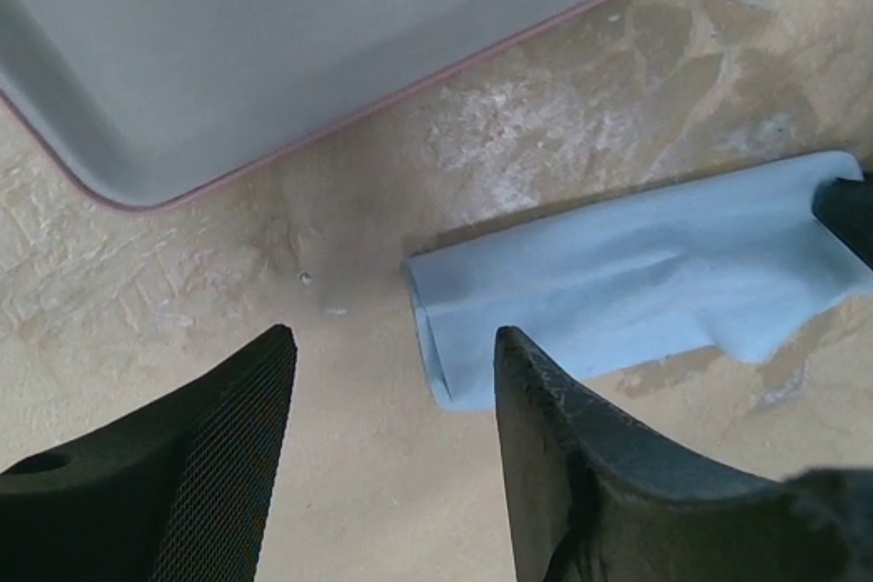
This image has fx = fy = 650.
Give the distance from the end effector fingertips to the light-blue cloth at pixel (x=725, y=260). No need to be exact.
roughly 4 in
